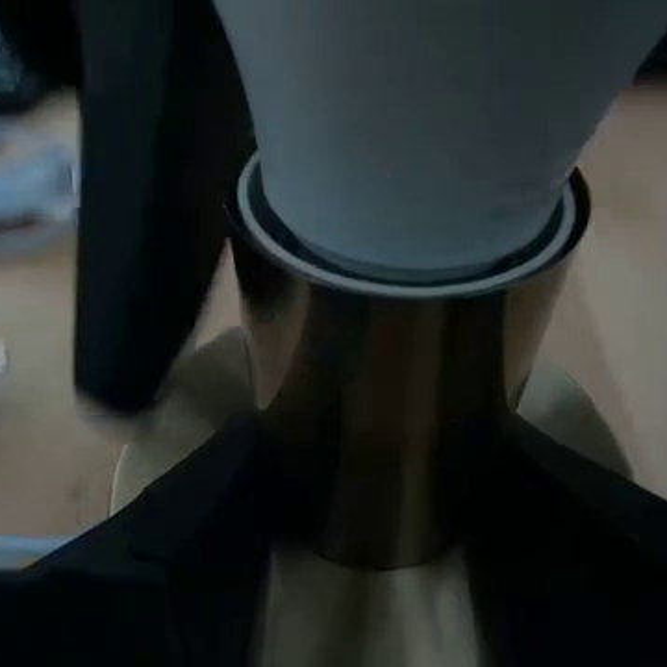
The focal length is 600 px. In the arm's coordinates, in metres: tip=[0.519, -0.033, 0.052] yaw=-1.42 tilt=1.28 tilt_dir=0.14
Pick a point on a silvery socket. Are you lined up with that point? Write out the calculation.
Silvery socket: pixel (397, 427)
Where the gripper would land, going straight down: (359, 567)
Error right in the picture ≈ -0.001 m
Error up in the picture ≈ -0.024 m (as if seen from straight overhead; perspective puts the point's pixel above the landing spot)
Picture right, in the arm's axes = (cos(yaw), sin(yaw)) = (cos(-1.42), sin(-1.42)) = (0.150, -0.989)
Picture up, in the arm's axes = (-sin(yaw), cos(yaw)) = (0.989, 0.150)
Move = error right × picture right + error up × picture up = -0.001 × (0.150, -0.989) + (-0.024) × (0.989, 0.150) = (-0.024, -0.003) m
Goal = tip + move = (0.519, -0.033) + (-0.024, -0.003) = (0.495, -0.036) m
Distance to move = √((-0.024)² + (-0.003)²) = 0.024 m
Lined up (within 0.02 m)? 0.024 ≥ 0.02, so no
